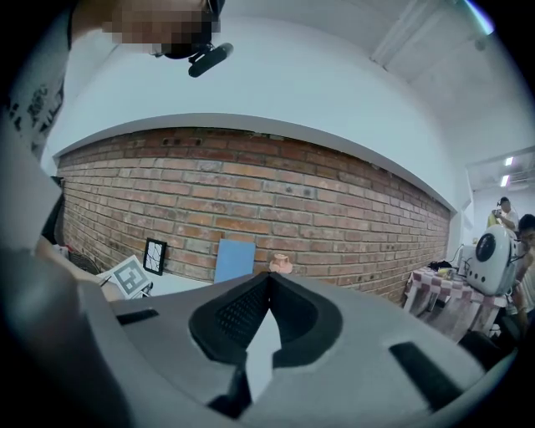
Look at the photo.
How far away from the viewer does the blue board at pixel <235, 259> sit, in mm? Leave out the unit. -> 472
